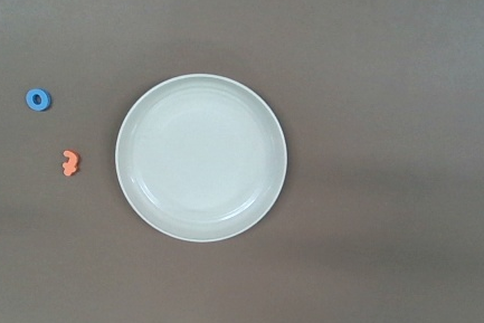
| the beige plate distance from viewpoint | 0.522 m |
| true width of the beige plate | 0.200 m |
